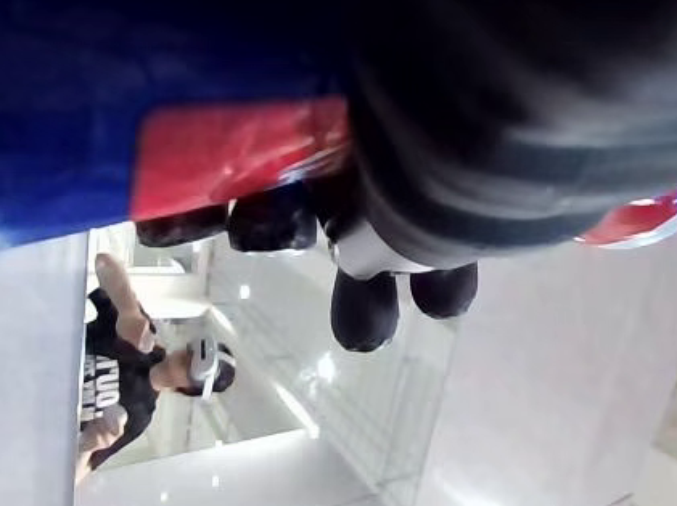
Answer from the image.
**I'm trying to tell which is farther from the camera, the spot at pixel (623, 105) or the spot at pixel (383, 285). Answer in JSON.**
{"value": "spot at pixel (383, 285)"}

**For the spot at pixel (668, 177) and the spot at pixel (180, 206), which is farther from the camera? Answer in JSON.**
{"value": "spot at pixel (180, 206)"}

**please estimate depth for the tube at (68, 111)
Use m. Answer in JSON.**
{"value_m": 0.060}

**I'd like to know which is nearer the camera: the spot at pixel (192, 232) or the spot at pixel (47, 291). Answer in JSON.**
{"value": "spot at pixel (192, 232)"}

